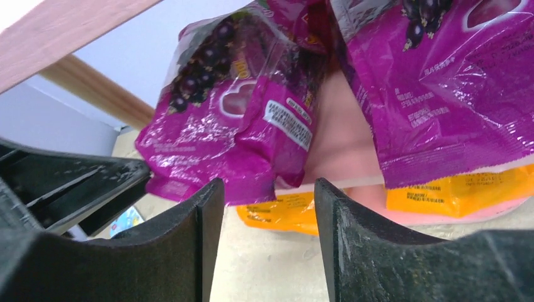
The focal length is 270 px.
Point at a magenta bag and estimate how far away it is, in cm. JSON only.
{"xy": [228, 131], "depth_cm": 18.3}
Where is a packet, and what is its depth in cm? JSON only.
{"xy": [453, 196], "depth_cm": 24.7}
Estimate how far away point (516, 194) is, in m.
0.222
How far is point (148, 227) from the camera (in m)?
0.082
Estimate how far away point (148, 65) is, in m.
0.558
